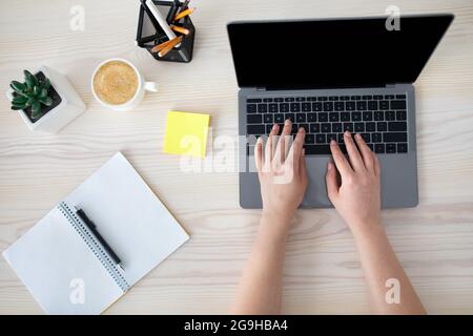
depth to point (x=458, y=154) (centimetres)	107.8
range to point (x=166, y=239) (centimetres)	109.1
sensor-to-white coffee cup at (x=137, y=95) distance (centimetres)	107.9
3D distance between the laptop at (x=334, y=93) and the laptop keyboard at (x=334, y=120) (centimetres)	4.5
distance from point (x=136, y=289) to the black pen at (x=98, y=235) (centimetres)	11.3
distance between the white coffee cup at (x=137, y=95) and the white ceramic planter at (x=60, y=110) (centimetres)	13.3
the laptop at (x=334, y=93) camera range (centimetres)	107.9
the white ceramic planter at (x=60, y=110) z distance from camera (centimetres)	107.5
